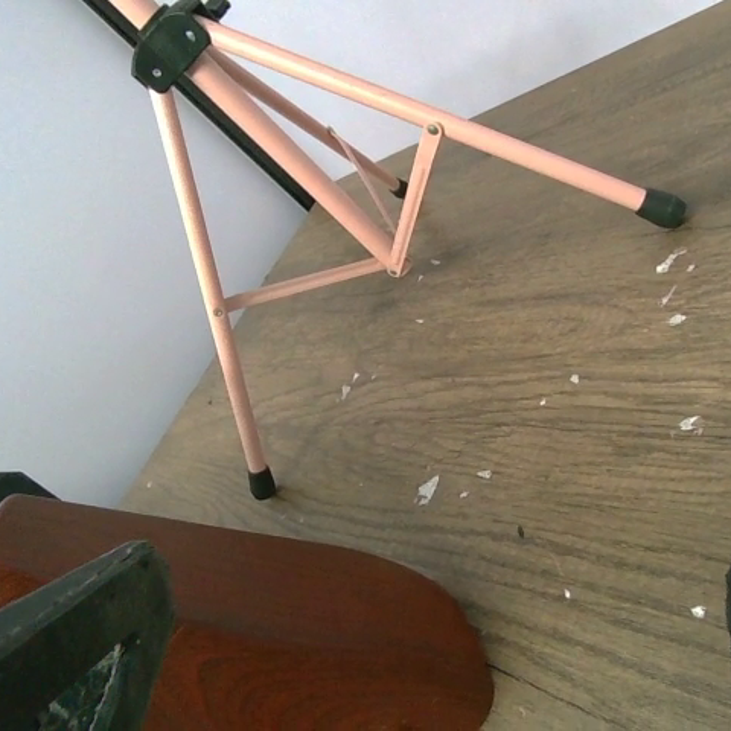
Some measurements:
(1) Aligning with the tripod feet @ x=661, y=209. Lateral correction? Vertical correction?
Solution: You'd go 4.9 inches to the right and 0.3 inches up.
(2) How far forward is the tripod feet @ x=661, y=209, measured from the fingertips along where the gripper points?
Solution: Approximately 11.2 inches.
